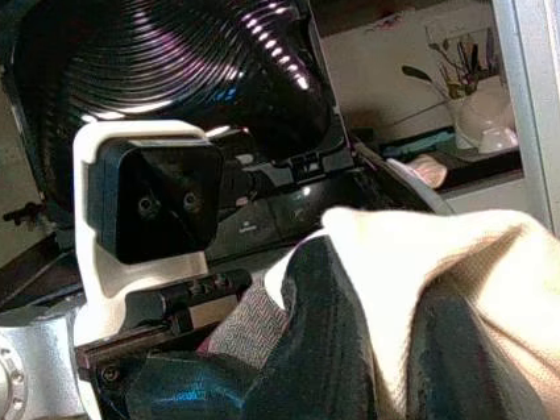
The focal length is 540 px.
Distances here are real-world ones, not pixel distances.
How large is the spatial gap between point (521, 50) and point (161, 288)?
31.8cm

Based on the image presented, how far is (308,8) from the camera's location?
0.80 metres

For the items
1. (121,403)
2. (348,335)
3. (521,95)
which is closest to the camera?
(348,335)

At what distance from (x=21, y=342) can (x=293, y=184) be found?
600mm

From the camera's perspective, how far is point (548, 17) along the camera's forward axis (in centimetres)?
35.0

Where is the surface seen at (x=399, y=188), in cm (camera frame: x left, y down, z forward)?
(-15.7, -2.7, 68.6)

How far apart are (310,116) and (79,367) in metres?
0.68

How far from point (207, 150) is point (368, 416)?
15.0 cm

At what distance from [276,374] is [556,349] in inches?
1.94

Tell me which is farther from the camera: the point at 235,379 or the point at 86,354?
the point at 86,354

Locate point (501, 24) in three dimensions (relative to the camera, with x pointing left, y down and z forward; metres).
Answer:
(-0.167, -0.140, 0.390)

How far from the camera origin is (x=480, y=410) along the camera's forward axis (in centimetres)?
5.8

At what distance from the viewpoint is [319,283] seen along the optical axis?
0.259ft

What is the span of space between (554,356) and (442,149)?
1212mm

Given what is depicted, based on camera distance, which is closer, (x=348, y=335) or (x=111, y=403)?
(x=348, y=335)

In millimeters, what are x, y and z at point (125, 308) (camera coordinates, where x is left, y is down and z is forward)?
(54, 35, 192)

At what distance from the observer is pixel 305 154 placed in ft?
2.71

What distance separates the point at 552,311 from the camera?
0.08 metres

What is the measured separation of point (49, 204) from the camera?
2.825 ft

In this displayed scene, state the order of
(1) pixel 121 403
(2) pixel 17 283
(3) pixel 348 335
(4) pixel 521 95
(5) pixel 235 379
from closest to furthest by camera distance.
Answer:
1. (3) pixel 348 335
2. (5) pixel 235 379
3. (1) pixel 121 403
4. (4) pixel 521 95
5. (2) pixel 17 283

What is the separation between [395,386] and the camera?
70 mm

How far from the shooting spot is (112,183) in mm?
175

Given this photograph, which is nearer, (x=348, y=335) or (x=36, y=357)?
(x=348, y=335)
